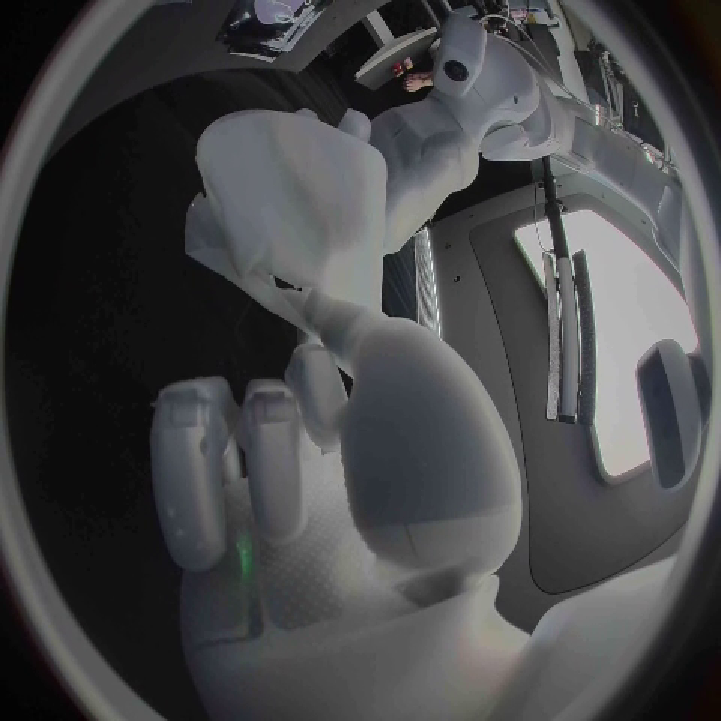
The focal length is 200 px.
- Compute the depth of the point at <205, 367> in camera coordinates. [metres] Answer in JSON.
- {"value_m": 0.420}
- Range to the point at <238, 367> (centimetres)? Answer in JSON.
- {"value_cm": 50.8}
